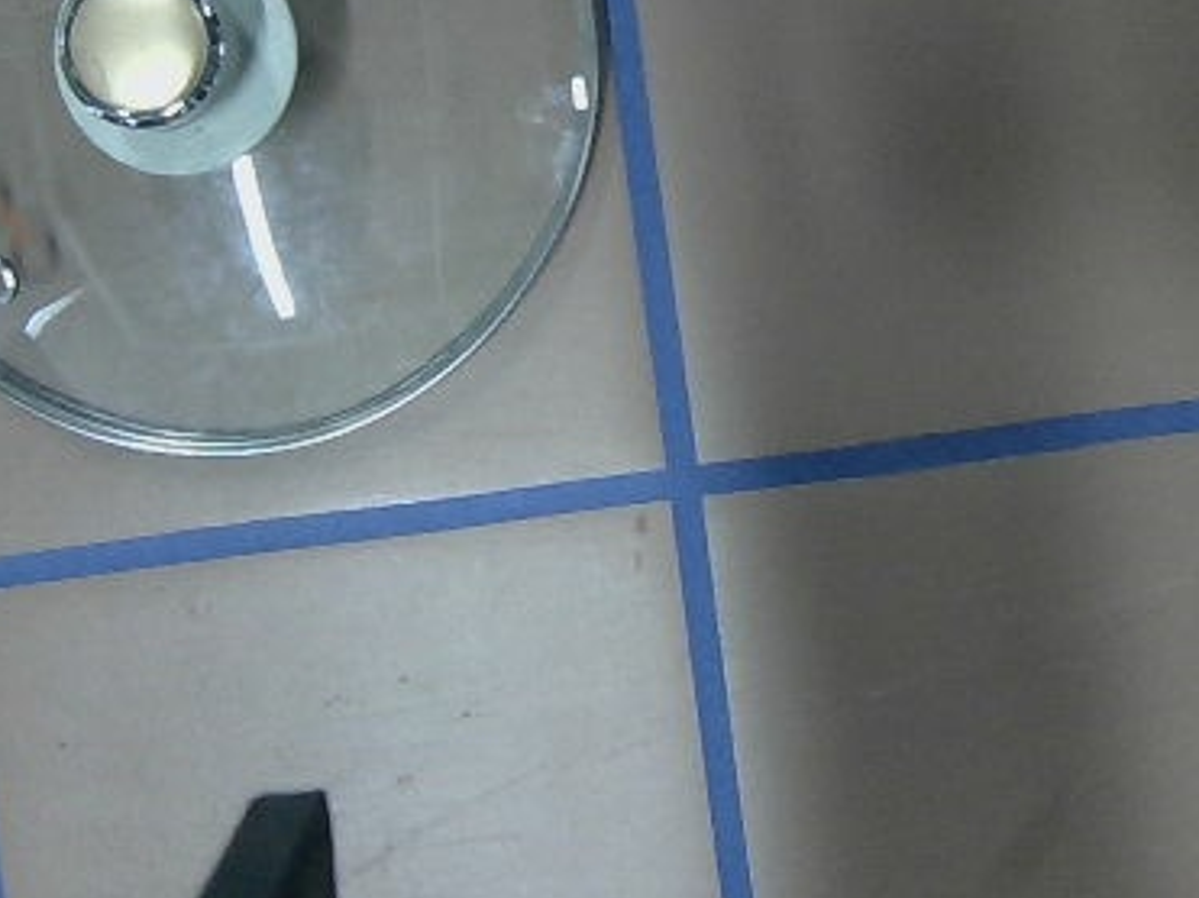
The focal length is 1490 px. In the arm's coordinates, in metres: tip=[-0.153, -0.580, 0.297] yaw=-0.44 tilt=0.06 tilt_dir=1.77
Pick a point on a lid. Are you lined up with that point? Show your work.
Lid: at (214, 17)
Going straight down, the gripper lands at: (743, 415)
Gap right in the image ≈ -0.142 m
Gap up in the image ≈ 0.118 m
Image right, in the arm's axes = (cos(yaw), sin(yaw)) = (cos(-0.44), sin(-0.44)) = (0.905, -0.426)
Image up, in the arm's axes = (-sin(yaw), cos(yaw)) = (0.426, 0.905)
Move = gap right × image right + gap up × image up = -0.142 × (0.905, -0.426) + 0.118 × (0.426, 0.905) = (-0.078, 0.167) m
Goal = tip + move = (-0.153, -0.580) + (-0.078, 0.167) = (-0.231, -0.413) m
Length of the move = √((-0.078)² + 0.167²) = 0.184 m
Lined up (within 0.02 m)? 0.184 ≥ 0.02, so no
